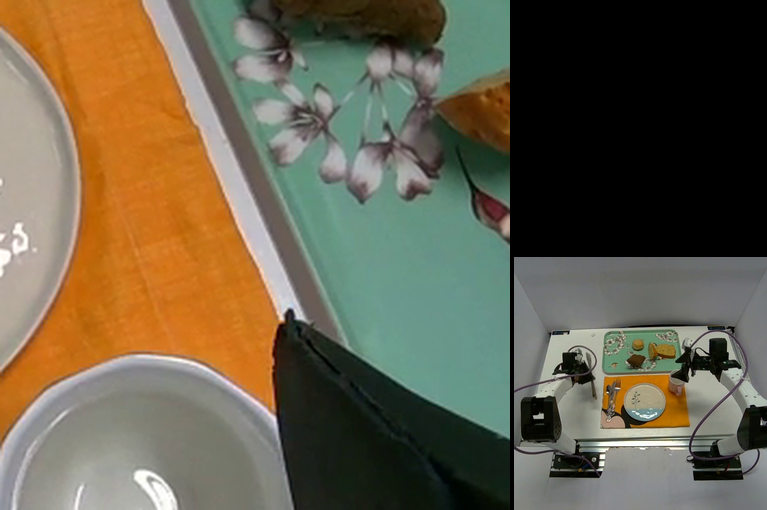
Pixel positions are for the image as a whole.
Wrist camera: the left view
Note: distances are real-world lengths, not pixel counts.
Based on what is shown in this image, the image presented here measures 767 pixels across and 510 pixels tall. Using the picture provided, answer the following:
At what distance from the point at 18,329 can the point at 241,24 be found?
178 millimetres

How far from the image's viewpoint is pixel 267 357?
348mm

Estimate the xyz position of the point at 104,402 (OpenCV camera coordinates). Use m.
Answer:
(-0.045, 0.044, 0.248)

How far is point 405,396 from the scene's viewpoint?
114 mm

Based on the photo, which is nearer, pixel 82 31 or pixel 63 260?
pixel 63 260

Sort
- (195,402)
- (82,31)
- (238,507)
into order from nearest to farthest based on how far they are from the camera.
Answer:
(195,402), (238,507), (82,31)

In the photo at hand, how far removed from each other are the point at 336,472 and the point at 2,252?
0.247 metres

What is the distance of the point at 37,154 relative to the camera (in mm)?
351

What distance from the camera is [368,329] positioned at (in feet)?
1.194

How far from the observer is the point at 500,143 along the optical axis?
362 mm

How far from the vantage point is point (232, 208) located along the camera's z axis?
1.209 feet

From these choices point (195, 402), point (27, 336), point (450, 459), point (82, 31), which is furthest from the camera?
point (82, 31)

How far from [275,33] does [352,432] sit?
0.315 m

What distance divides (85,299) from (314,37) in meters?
0.165

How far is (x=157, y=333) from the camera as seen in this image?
1.120 ft

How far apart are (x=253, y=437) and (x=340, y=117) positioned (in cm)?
19.3

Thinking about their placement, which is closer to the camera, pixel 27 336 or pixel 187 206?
pixel 27 336

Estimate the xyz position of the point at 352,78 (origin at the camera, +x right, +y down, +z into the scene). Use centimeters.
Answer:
(4.3, -8.1, 40.0)

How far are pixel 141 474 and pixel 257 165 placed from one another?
143 millimetres

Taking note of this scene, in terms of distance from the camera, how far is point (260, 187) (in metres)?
0.374

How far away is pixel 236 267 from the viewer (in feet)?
1.170

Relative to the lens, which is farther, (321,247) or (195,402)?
(321,247)

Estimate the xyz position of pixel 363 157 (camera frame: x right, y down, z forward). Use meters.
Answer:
(0.046, -0.044, 0.388)
